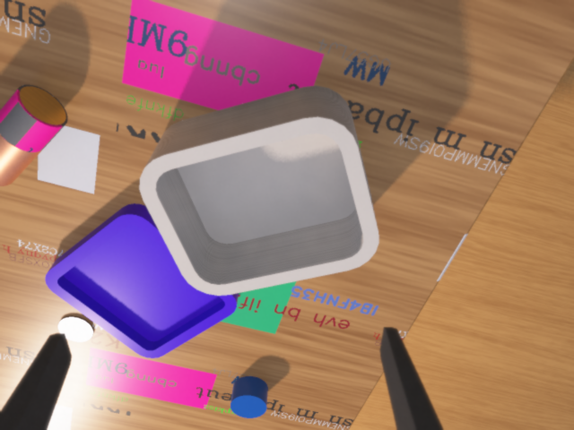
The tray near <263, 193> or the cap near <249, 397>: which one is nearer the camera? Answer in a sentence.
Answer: In this photo, of the tray near <263, 193> and the cap near <249, 397>, the one closer to the camera is the tray.
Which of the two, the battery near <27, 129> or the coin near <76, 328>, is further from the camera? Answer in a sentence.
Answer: Out of the battery near <27, 129> and the coin near <76, 328>, the one further from the camera is the coin.
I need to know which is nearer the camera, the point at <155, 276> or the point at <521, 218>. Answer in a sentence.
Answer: The point at <155, 276> and the point at <521, 218> differ in depth, and the closer of them is the point at <155, 276>.
